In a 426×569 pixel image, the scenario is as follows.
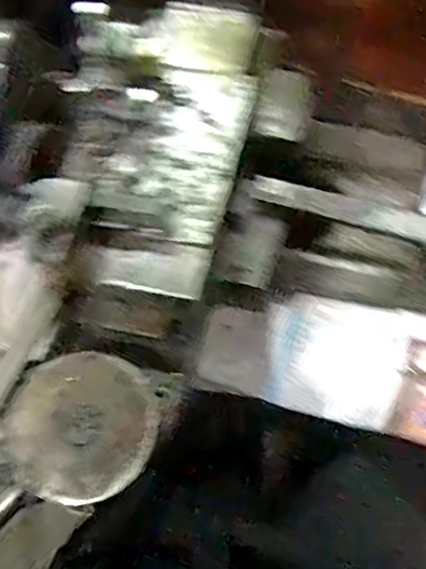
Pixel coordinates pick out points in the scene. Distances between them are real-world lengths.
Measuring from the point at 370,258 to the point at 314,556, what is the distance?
0.352 meters

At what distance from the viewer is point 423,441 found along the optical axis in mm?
560

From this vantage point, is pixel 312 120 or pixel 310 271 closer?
pixel 310 271

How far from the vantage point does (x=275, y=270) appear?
0.476m

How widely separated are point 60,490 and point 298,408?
24.2cm

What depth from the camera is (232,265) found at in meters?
0.476

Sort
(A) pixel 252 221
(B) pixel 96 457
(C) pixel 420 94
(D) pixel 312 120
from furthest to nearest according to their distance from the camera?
(C) pixel 420 94
(D) pixel 312 120
(A) pixel 252 221
(B) pixel 96 457

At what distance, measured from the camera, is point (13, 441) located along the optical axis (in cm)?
42.2

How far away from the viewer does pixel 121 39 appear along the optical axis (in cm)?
44.2

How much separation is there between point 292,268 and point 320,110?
6.41 inches

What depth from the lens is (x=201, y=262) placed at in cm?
42.5

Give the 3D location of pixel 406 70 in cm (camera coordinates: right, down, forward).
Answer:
(18.4, -20.3, 59.5)

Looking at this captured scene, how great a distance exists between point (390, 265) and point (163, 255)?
0.185 metres

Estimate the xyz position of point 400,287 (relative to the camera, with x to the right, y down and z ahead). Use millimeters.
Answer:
(150, 3, 490)

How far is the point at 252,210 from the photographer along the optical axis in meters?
0.476

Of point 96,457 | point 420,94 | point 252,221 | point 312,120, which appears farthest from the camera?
point 420,94

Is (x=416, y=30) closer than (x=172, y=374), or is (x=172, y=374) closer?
(x=172, y=374)

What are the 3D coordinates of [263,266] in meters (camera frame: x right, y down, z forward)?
(0.039, -0.014, 0.478)

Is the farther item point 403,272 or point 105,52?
point 403,272

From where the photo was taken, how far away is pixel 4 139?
57.4 centimetres

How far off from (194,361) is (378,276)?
6.34 inches

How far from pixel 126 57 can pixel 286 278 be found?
0.195 metres

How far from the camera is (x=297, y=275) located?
18.85 inches
